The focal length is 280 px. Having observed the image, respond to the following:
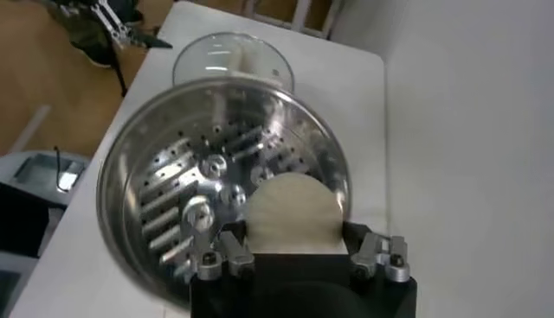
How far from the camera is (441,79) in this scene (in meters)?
0.510

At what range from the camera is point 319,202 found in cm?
23.4

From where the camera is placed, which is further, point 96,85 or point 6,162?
point 96,85

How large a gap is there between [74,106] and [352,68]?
1.351m

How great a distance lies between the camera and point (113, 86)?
1466 mm

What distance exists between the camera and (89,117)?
1371mm

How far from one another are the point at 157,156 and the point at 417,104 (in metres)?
0.500

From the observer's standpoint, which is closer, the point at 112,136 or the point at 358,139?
the point at 112,136

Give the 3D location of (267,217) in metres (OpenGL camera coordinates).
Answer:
(-0.011, -0.046, -0.226)

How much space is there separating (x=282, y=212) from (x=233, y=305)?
111 mm

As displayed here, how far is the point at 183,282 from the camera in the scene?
34.5 cm

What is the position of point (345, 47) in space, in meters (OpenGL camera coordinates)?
(0.184, 0.315, -0.792)

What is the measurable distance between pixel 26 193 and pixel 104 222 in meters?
0.763

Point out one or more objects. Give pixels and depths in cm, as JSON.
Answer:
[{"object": "perforated floor", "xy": [174, 174], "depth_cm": 40.3}]

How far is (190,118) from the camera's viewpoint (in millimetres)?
441

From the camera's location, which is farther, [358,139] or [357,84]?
[357,84]

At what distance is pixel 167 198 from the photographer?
38.6cm

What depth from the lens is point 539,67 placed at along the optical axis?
0.323 metres
